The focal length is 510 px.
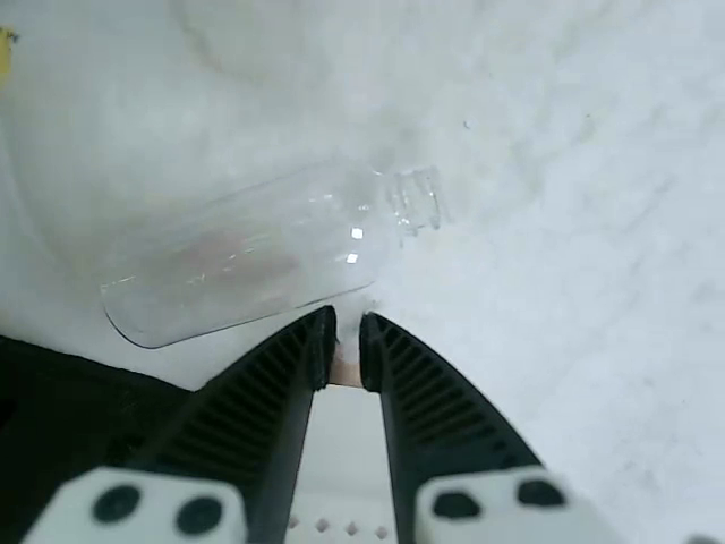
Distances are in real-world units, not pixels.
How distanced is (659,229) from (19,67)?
0.22 meters

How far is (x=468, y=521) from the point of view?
7.2 cm

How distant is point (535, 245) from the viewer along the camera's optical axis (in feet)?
0.62

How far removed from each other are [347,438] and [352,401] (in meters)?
0.02

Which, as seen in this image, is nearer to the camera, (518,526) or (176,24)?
(518,526)

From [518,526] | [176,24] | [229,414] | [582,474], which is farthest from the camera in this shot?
[582,474]

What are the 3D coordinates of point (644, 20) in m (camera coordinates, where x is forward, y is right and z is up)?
(0.148, 0.077, 0.073)

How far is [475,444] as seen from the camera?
9.0 centimetres

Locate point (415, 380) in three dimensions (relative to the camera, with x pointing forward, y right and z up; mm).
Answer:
(111, 9, -23)

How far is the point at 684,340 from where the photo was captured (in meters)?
0.21

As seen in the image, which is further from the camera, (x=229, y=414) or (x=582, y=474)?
(x=582, y=474)

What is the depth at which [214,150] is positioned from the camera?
6.80 inches

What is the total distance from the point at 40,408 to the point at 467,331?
166 mm

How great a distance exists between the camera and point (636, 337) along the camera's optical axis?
0.21 meters

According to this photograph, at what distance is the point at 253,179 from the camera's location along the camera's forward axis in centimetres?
17.7

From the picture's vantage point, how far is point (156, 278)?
0.643 ft

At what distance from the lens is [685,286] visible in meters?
0.19

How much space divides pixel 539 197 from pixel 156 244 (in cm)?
13.9

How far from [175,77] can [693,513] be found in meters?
0.31

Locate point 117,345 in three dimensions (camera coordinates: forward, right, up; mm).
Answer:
(212, -107, -30)

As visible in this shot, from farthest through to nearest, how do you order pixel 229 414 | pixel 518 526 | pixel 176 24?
pixel 176 24 > pixel 229 414 > pixel 518 526

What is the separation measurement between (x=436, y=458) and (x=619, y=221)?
130 millimetres

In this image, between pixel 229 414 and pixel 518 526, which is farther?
pixel 229 414
